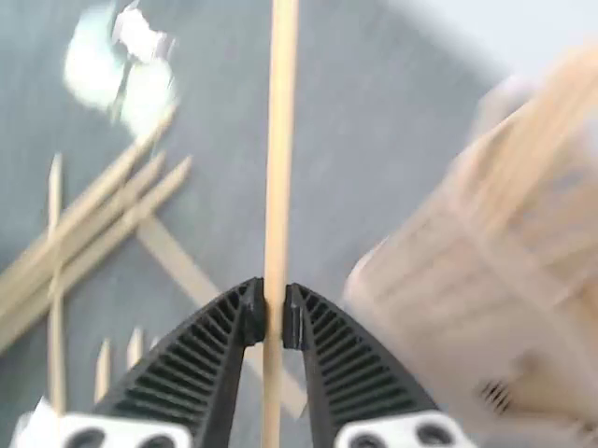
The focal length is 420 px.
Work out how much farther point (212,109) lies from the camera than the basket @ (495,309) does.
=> 17.0 cm
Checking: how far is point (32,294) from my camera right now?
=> 27.6 cm
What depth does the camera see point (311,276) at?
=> 31.9 cm
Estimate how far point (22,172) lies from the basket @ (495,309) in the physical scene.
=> 32.3 cm
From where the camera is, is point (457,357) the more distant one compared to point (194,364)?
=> Yes
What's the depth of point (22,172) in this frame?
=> 30.7 cm
